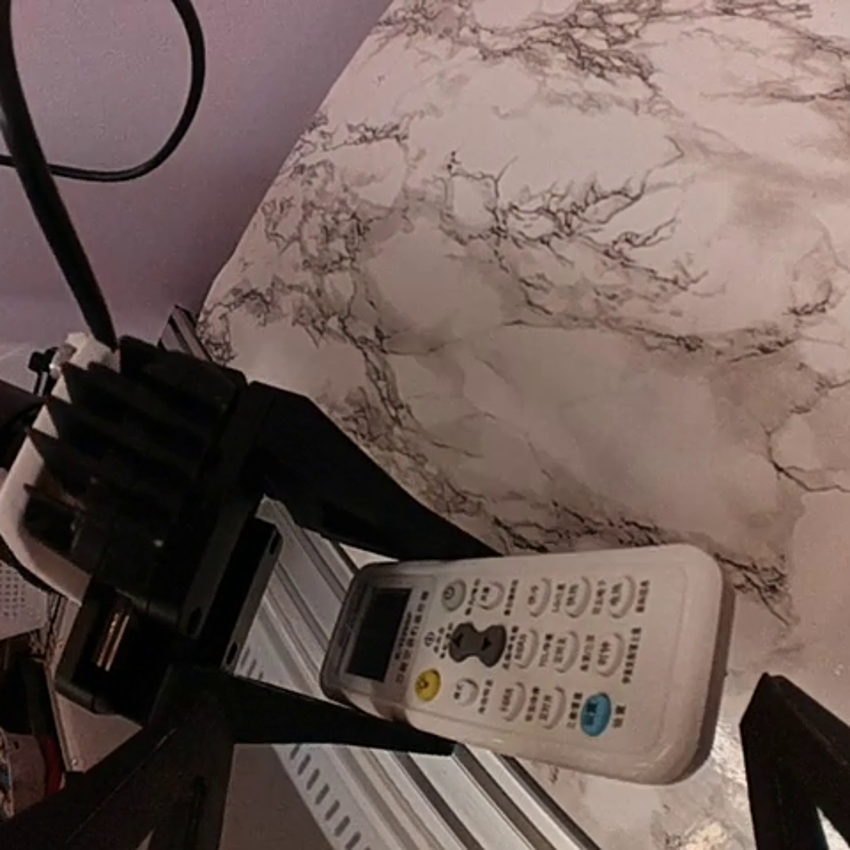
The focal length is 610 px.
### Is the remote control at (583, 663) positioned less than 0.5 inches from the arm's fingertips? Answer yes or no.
no

